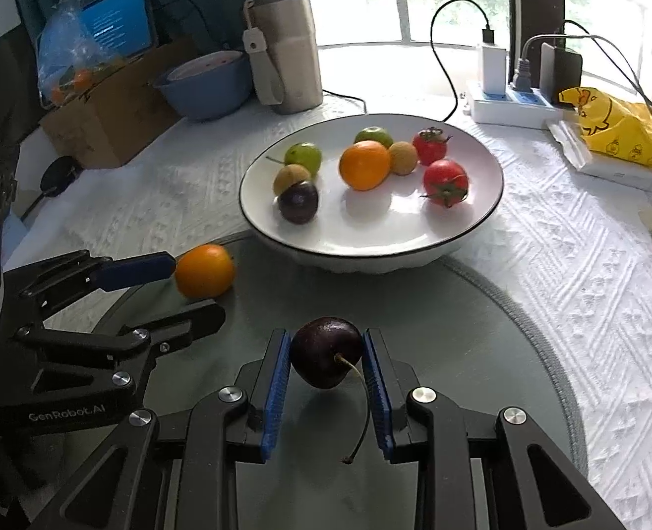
the orange @ (204, 271) depth beyond the dark cherry @ (327, 359) ... 0.05 metres
the white bowl @ (478, 225) depth from viewpoint ... 0.14 metres
the steel flask @ (287, 62) distance from the power strip @ (513, 106) ... 0.26 metres
point-to-point distance the blue bowl @ (206, 91)–the white bowl @ (478, 225) ... 0.38 metres
the blue bowl @ (206, 91) camera depth ... 0.34 metres
the power strip @ (513, 106) compared to the steel flask @ (287, 62), nearer ... The power strip
far object the surface at (414, 348) vs the surface at (104, 67) ... The surface at (104, 67)
closer to viewer the surface at (288, 1) vs the cardboard box @ (101, 116) ... The surface at (288, 1)
